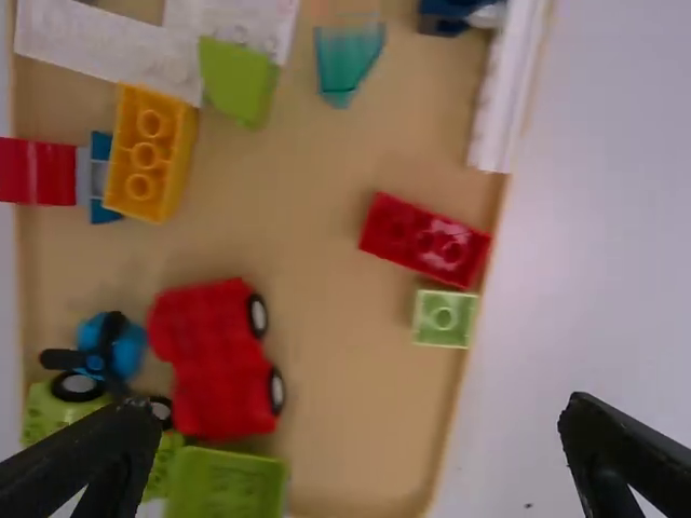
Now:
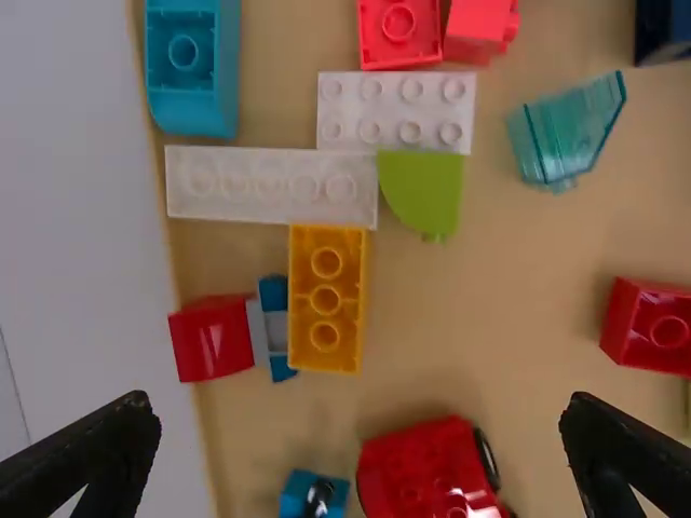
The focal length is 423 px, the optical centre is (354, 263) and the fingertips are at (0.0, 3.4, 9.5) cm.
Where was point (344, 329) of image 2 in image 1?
[158, 185]
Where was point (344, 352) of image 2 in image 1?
[154, 204]
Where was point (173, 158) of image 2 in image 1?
out of view
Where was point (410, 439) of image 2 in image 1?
[198, 289]
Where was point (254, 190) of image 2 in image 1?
[100, 47]
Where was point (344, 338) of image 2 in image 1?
[156, 192]
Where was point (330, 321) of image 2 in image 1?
[146, 175]
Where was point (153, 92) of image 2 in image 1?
out of view
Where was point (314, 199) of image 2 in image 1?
[152, 69]
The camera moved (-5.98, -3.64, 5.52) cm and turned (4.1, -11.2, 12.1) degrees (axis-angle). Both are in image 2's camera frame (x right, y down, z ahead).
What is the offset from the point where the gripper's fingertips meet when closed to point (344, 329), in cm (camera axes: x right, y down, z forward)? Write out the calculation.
In image 1: (158, 185)
Lens distortion: small
Corrected for the turn = (158, 185) rotated by (-4.1, 11.2, -12.1) degrees = (244, 251)
Shift in x = 244 − 344 = -100 px
Pixels from centre = 244 − 354 = -110 px
Depth = (focal length × move right − pixels from centre × move ahead) / shift = (423 × (-5.98) − (-110) × 5.52) / (-100) = (-2529.54 − (-607.2)) / (-100) = -1922.34 / (-100) = 19.2 cm
Right of the camera = (x − centre x) × depth / focal length = (344 − 354) × 19.2 / 423 = -0.5 cm
Down from the camera = (y − centre y) × depth / focal length = (329 − 263) × 19.2 / 423 = 3.0 cm
Offset = (right, down, depth) − fingertips = (-0.5, 3.0, 19.2) − (0.0, 3.4, 9.5) = (-0.5, -0.4, 9.7) cm
Would closing now pinch that exact spot? no
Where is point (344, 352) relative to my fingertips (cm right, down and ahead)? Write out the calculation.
In image 1: (154, 204)
Lens distortion: small
Corrected for the turn = (154, 204) rotated by (-4.1, 11.2, -12.1) degrees = (244, 269)
Shift in x = 244 − 344 = -100 px
Pixels from centre = 244 − 354 = -110 px
Depth = (focal length × move right − pixels from centre × move ahead) / shift = (423 × (-5.98) − (-110) × 5.52) / (-100) = (-2529.54 − (-607.2)) / (-100) = -1922.34 / (-100) = 19.2 cm
Right of the camera = (x − centre x) × depth / focal length = (344 − 354) × 19.2 / 423 = -0.5 cm
Down from the camera = (y − centre y) × depth / focal length = (352 − 263) × 19.2 / 423 = 4.0 cm
Offset = (right, down, depth) − fingertips = (-0.5, 4.0, 19.2) − (0.0, 3.4, 9.5) = (-0.5, 0.6, 9.7) cm
Would closing now pinch that exact spot? no
